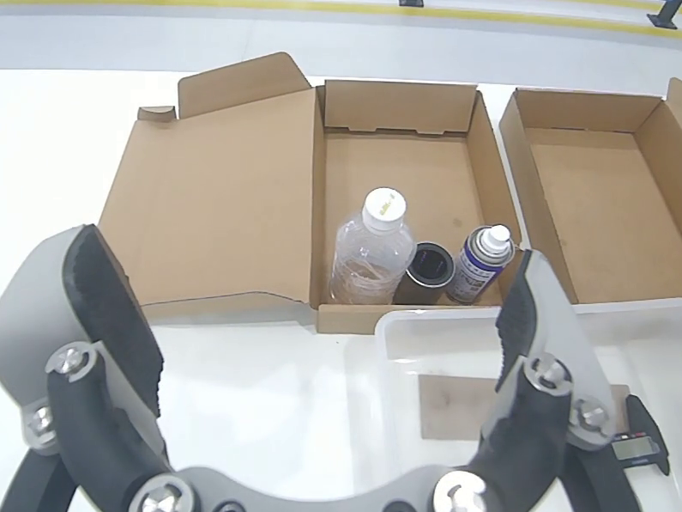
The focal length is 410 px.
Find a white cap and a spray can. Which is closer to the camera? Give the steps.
White cap: at (385, 208), depth ≈ 29.7 cm
Spray can: at (488, 249), depth ≈ 37.0 cm
Comparison: 29.7 < 37.0
Closer to the camera: white cap
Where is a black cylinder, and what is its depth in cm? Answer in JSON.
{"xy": [431, 271], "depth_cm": 41.1}
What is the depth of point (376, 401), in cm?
39.8
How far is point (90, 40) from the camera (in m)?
2.14
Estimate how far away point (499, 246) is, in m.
0.37
